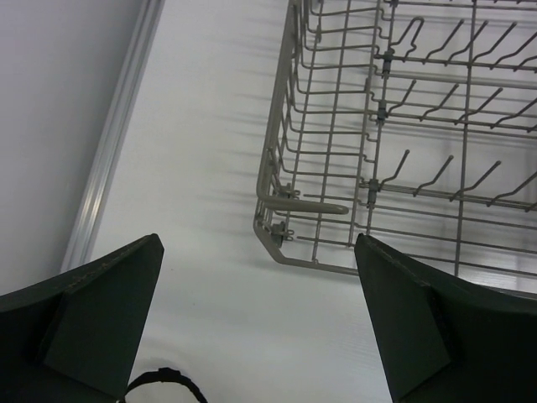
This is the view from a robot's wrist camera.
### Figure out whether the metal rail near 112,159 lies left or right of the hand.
left

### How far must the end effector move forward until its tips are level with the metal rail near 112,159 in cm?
roughly 30.1 cm

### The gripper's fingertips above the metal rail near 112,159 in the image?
no

